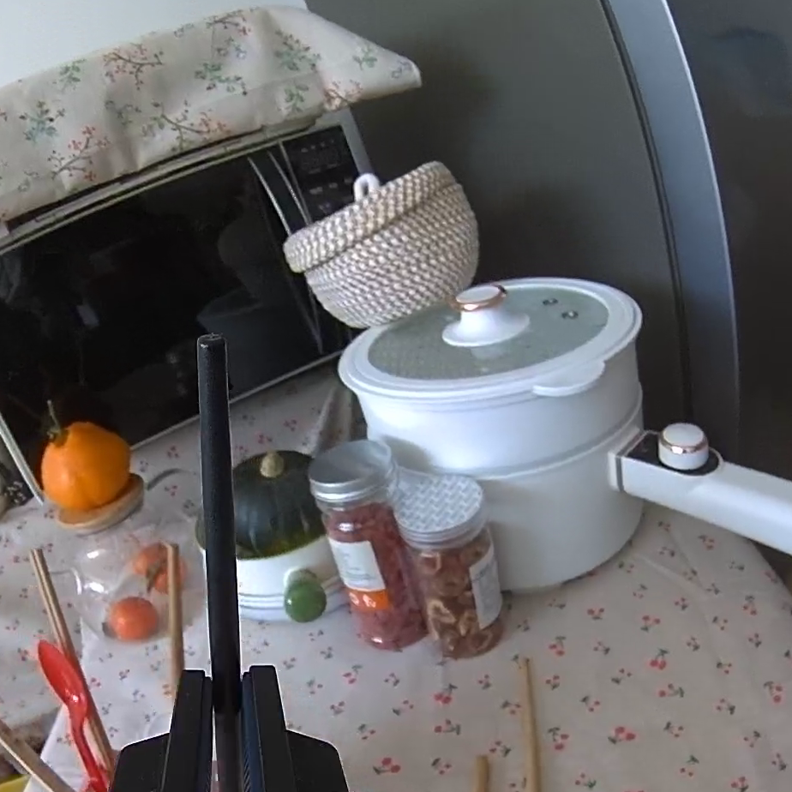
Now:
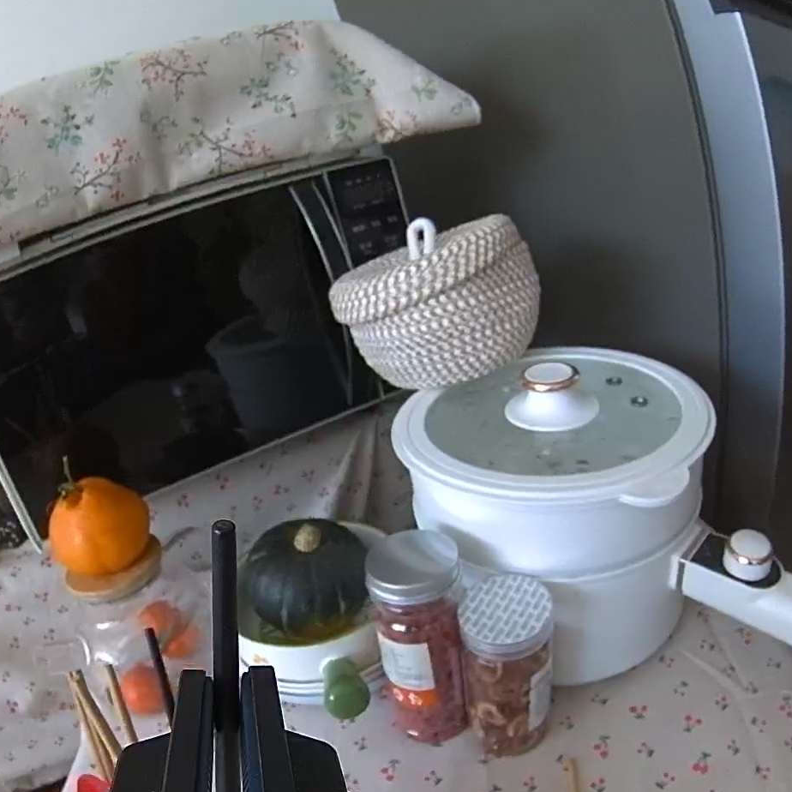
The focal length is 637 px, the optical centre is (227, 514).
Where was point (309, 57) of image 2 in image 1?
[256, 40]
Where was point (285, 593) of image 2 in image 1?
[251, 515]
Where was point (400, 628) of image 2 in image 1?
[346, 529]
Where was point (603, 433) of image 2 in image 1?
[529, 341]
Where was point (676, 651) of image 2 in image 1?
[635, 557]
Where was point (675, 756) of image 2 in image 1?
[632, 654]
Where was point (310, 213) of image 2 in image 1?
[269, 181]
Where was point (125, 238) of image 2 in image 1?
[101, 214]
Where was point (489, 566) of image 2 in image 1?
[426, 469]
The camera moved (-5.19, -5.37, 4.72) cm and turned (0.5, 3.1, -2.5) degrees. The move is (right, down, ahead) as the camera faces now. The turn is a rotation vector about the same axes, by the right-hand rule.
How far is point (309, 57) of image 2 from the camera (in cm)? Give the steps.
In image 1: (256, 40)
Lens distortion: too large to triangulate
Depth ≈ 46.1 cm
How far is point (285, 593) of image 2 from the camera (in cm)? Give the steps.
In image 1: (251, 515)
Lens distortion: small
Without the rotation = (251, 515) rotated by (-0.5, -3.1, 2.5) degrees = (216, 521)
Disparity in y = 521 - 593 = -72 px
Pixels from centre = 521 - 514 = 7 px
Depth = (focal length * move down - pixels from centre * move ahead) / disparity = (637 * (-5.37) - 7 * 4.72) / (-72) = (-3420.69 - 33.04) / (-72) = -3453.73 / (-72) = 48.0 cm
